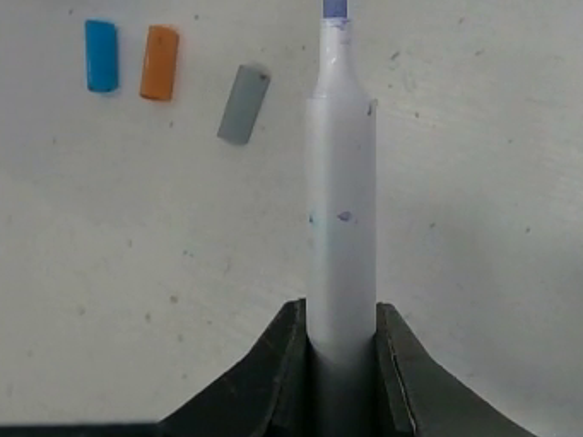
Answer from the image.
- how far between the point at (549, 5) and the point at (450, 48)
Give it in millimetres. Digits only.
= 37
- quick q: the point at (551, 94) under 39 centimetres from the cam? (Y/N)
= Y.
